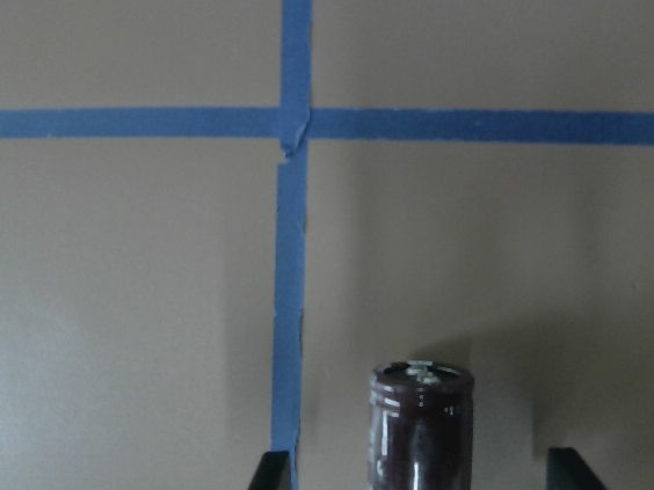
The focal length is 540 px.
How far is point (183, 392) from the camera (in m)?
0.184
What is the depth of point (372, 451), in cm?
15.4
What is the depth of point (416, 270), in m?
0.170
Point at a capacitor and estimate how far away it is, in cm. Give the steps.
Position in the image: (421, 399)
Endpoints: (369, 457), (471, 460)
Span in pixels = sqrt((471 - 369)^2 + (460 - 457)^2) = 102 px
Actual span: about 2.9 cm
Distance = focal length * actual span / span in pixels = 540 * 2.9 / 102 = 15.4 cm
